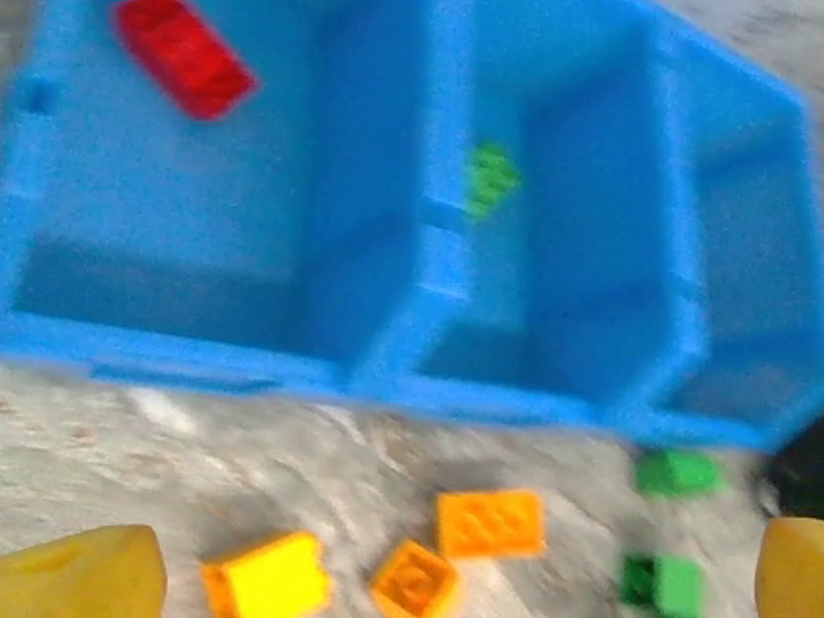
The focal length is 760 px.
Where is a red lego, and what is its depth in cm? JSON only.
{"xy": [181, 52], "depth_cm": 34.7}
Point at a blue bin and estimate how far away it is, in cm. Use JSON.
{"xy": [289, 249], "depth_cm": 37.8}
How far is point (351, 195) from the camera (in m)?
0.344
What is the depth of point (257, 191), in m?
0.375
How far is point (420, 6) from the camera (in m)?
0.329
